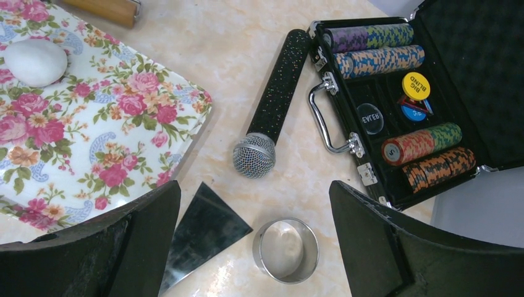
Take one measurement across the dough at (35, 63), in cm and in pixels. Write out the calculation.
Physical size ~ 5.2 cm
Endpoints: (35, 39), (35, 86)
Size in the image = 86 - 39 = 47 px
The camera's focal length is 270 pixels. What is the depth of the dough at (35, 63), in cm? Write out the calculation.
Distance = focal length * physical size / size in the image = 270 * 5.2 / 47 = 29.9 cm
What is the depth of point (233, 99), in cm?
36.5
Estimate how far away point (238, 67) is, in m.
0.383
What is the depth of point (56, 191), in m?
0.269
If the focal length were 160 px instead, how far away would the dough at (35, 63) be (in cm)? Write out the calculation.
Distance = focal length * physical size / size in the image = 160 * 5.2 / 47 = 17.7 cm
